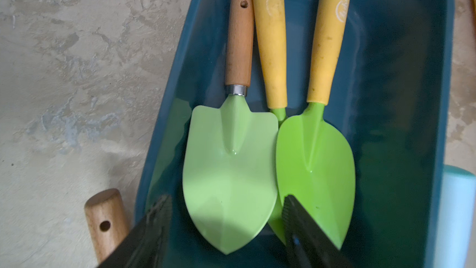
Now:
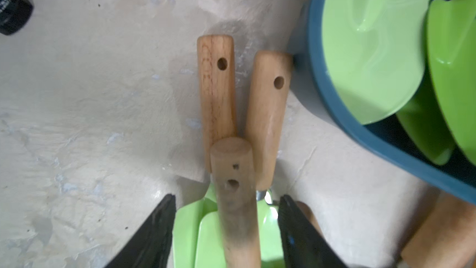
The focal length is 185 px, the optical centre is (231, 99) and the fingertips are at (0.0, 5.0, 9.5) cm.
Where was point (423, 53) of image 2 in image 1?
[276, 173]
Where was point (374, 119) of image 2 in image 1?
[242, 243]
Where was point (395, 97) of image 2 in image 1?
[256, 220]
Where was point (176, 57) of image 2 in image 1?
[85, 199]
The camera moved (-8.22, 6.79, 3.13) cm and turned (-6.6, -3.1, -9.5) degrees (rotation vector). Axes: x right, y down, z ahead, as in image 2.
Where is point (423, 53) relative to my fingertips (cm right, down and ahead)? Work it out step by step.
Same point in image 1: (276, 173)
Lens distortion: small
Corrected for the turn = (276, 173) rotated by (6.6, 3.1, 9.5) degrees = (274, 157)
Shift in x = 274 − 423 = -149 px
Pixels from centre = 274 − 231 = 43 px
Depth = (focal length × move right − pixels from centre × move ahead) / shift = (185 × (-8.22) − 43 × 3.13) / (-149) = (-1520.7 − 134.59) / (-149) = -1655.29 / (-149) = 11.1 cm
Right of the camera ≈ 11.6 cm
Down from the camera ≈ -2.6 cm
From the fingertips = (right, down, depth) − fingertips = (11.6, -2.6, 11.1) − (0.0, 5.0, 9.5) = (11.6, -7.6, 1.6) cm
Is that point where the fingertips would close? no
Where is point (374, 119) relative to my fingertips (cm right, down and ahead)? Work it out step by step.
Same point in image 1: (242, 243)
Lens distortion: small
Corrected for the turn = (242, 243) rotated by (6.6, 3.1, 9.5) degrees = (230, 212)
Shift in x = 230 − 374 = -144 px
Pixels from centre = 230 − 231 = -1 px
Depth = (focal length × move right − pixels from centre × move ahead) / shift = (185 × (-8.22) − (-1) × 3.13) / (-144) = (-1520.7 − (-3.13)) / (-144) = -1517.57 / (-144) = 10.5 cm
Right of the camera = (x − centre x) × depth / focal length = (374 − 231) × 10.5 / 185 = 8.1 cm
Down from the camera = (y − centre y) × depth / focal length = (119 − 99) × 10.5 / 185 = 1.1 cm
From the fingertips = (right, down, depth) − fingertips = (8.1, 1.1, 10.5) − (0.0, 5.0, 9.5) = (8.1, -3.9, 1.0) cm
Is that point where the fingertips would close? no
